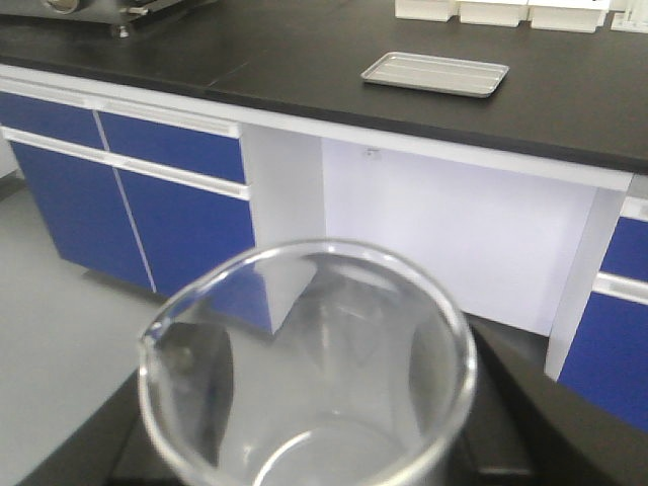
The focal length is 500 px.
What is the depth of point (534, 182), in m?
1.13
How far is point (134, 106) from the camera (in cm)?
108.0
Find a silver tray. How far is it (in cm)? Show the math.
Location: (430, 73)
Edge pixels: (372, 65), (499, 82)
Size in pixels = √((499 - 372)² + (82 - 65)²) = 128 px
Physical size ≈ 23.8 cm
Depth = focal length · physical size / size in pixels = 500 · 23.8 / 128 = 93.0 cm
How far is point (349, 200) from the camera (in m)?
1.41
